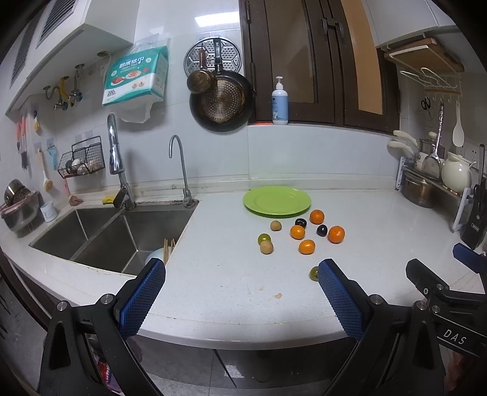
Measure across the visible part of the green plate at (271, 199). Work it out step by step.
Physical size ~ 21.7 cm
Edges: (243, 201), (311, 201)
Size in the image = 311 - 243 = 68 px
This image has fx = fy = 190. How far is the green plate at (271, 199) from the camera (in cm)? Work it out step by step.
Distance from the camera = focal length * physical size / size in the image = 190 * 21.7 / 68 = 60.6 cm
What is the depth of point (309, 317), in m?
0.235
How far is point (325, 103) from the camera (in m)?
0.619
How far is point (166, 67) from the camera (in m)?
0.503
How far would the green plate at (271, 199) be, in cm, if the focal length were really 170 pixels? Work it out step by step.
Distance from the camera = focal length * physical size / size in the image = 170 * 21.7 / 68 = 54.2 cm
